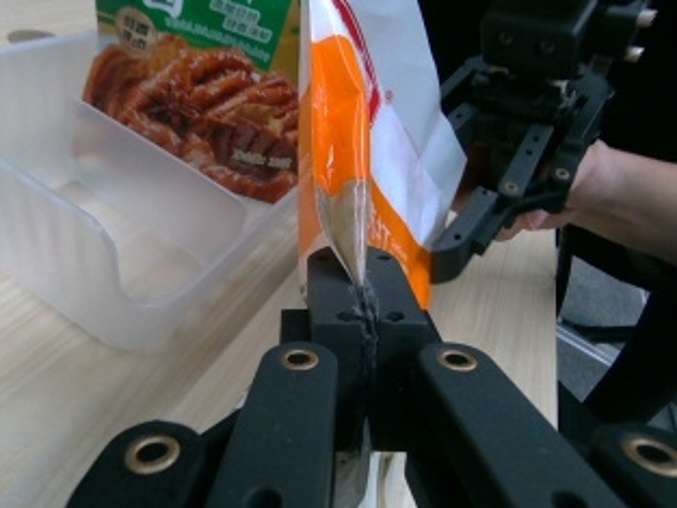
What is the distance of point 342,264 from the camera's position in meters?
0.106

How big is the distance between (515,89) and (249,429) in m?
0.215

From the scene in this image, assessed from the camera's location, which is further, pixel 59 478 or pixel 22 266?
pixel 22 266

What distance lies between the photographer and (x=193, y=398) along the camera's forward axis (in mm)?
227

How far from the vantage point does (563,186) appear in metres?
0.201

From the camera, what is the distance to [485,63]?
0.238m

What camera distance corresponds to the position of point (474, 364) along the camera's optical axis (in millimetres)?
72

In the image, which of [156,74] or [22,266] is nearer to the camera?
[22,266]

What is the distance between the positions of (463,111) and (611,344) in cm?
162.9

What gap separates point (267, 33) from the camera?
26.2cm

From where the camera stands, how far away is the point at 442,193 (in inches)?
7.76

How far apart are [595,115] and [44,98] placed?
0.924 feet

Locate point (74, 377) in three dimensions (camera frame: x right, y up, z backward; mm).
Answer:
(-124, -58, -211)

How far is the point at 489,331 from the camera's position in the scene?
0.353 m

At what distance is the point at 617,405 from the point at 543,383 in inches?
10.63

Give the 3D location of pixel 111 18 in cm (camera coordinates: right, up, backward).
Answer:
(-12.6, 13.0, -24.9)

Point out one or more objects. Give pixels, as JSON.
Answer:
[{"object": "clear plastic box", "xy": [52, 202]}]

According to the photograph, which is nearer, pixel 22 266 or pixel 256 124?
pixel 22 266
